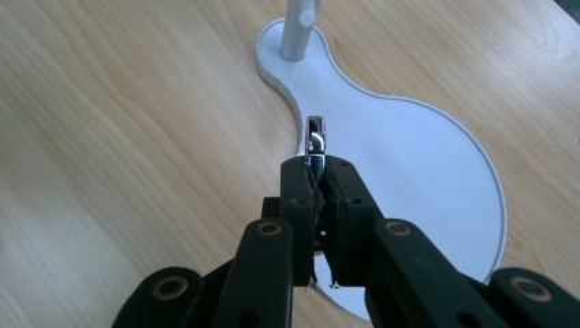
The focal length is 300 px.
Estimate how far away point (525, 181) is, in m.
0.25
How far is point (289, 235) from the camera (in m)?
0.07
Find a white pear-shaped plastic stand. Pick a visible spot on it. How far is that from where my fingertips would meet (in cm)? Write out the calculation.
Where the fingertips would meet: pixel (313, 181), depth ≈ 11.2 cm
White pear-shaped plastic stand: pixel (417, 156), depth ≈ 23.1 cm
Forward = object depth - fingertip depth = 23.1 - 11.2 = 11.9 cm
Right of the fingertips ≈ 9.1 cm
Down from the fingertips ≈ -1.2 cm
Distance = √(forward² + right² + down²) = √(11.9² + 9.1² + (-1.2)²) = 15.0 cm
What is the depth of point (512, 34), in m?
0.28
